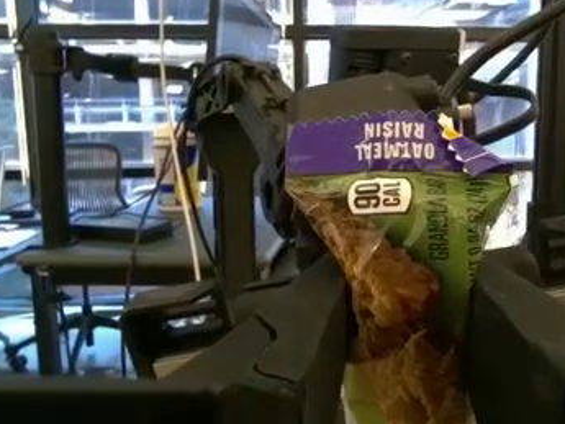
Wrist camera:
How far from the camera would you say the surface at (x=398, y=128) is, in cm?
About 9.2 cm.
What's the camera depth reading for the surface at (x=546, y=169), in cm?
About 54.8 cm.
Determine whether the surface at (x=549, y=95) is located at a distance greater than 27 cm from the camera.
Yes.
